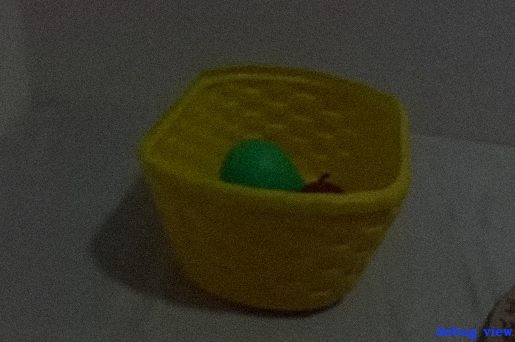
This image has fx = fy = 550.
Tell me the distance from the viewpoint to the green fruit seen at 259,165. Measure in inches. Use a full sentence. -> The estimated depth of the green fruit seen at 259,165 from the camera is 16.8 inches.
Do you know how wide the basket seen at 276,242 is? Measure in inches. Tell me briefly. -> Width-wise, the basket seen at 276,242 comes in at 6.7 inches.
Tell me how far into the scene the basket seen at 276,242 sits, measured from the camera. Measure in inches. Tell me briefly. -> The depth at the basket seen at 276,242 is 13.4 inches.
